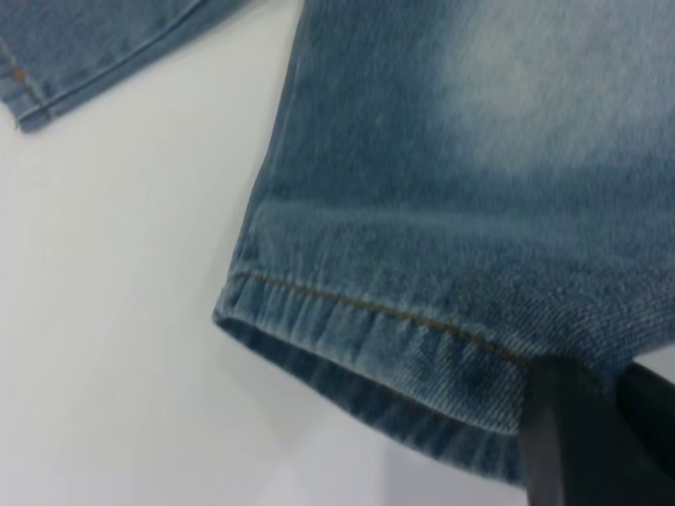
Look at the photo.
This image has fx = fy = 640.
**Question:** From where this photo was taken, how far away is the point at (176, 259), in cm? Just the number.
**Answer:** 31.2

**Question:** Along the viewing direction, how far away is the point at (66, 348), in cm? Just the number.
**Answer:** 32.3

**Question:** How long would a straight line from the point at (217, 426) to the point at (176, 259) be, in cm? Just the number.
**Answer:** 8.2

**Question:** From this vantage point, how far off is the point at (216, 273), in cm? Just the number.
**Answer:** 30.7

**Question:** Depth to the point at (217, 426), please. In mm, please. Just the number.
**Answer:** 305

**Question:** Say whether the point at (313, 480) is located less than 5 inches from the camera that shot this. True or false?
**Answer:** False.

